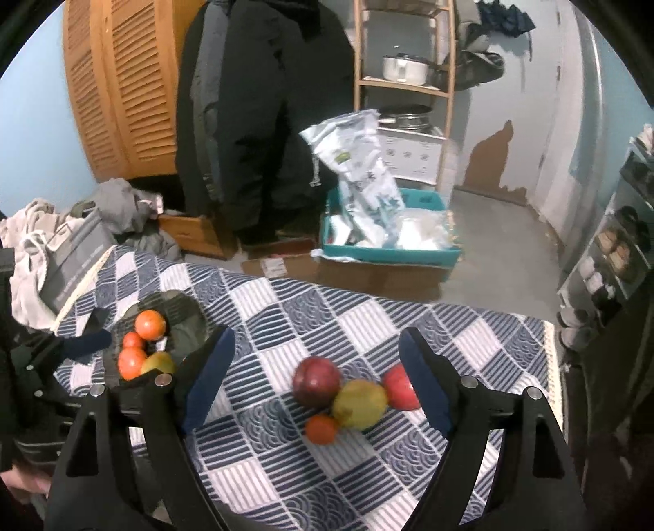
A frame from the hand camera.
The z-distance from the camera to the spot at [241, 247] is 42.8 inches.
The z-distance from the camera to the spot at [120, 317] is 17.1 inches.
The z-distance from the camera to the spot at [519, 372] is 12.1 inches.
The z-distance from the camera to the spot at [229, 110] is 19.6 inches.
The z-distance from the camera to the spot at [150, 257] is 21.1 inches.
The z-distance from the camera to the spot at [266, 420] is 12.0 inches.
